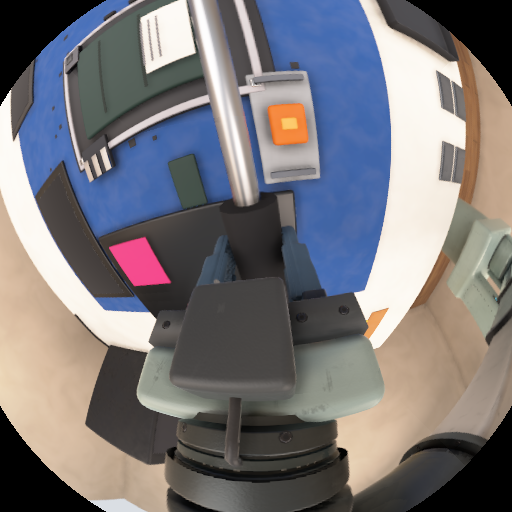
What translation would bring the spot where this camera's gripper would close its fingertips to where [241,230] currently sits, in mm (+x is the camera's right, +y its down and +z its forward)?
(-11, -6, -39)

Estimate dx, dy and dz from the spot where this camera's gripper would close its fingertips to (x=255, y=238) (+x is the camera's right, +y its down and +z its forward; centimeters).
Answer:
(-0.2, -0.1, -3.6)

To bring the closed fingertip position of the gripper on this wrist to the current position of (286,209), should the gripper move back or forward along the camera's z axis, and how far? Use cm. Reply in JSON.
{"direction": "forward", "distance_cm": 13.1}

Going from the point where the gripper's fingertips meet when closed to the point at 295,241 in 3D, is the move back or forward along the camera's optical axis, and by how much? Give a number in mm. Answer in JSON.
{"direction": "back", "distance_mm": 32}

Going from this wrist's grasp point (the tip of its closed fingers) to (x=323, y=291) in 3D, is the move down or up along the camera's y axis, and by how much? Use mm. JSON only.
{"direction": "down", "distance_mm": 29}

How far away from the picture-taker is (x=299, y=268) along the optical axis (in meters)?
0.102

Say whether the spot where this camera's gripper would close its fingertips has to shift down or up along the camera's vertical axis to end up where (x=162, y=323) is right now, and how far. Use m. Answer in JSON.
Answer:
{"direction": "down", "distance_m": 0.043}

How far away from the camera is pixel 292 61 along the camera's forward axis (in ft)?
0.478

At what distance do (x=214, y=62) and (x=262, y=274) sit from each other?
15.6 cm

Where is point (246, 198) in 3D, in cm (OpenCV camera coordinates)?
(-0.6, -3.9, 11.6)

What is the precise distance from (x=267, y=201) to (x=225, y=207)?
0.031 meters

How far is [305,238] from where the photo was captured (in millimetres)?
336

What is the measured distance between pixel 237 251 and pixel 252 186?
49 mm

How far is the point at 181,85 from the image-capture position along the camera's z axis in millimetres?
161

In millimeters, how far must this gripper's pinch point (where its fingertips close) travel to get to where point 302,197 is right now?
175

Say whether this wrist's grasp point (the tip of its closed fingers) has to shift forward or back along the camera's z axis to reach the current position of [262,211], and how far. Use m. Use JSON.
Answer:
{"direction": "back", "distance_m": 0.046}

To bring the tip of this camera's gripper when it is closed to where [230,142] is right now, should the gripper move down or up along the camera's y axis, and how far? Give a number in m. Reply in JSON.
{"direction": "up", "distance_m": 0.058}

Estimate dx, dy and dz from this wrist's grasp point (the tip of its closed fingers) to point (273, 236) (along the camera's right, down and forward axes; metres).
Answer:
(0.011, -0.003, -0.031)

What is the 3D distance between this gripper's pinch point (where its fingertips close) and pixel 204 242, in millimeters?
197

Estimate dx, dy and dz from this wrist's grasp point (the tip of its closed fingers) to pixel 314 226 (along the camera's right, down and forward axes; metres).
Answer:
(0.108, -0.044, 0.162)
